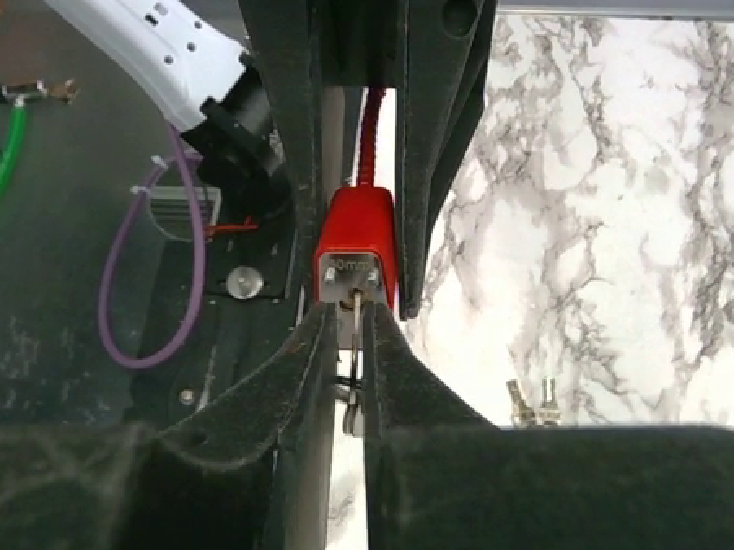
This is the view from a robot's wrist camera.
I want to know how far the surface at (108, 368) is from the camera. 52.1 centimeters
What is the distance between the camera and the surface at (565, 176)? 56.6 centimeters
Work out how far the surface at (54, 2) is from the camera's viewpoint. 40.0 centimeters
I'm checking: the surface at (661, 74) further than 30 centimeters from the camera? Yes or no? Yes
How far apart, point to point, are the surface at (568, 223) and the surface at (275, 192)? 25.3 centimeters
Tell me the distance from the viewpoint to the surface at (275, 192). 54.2 centimeters
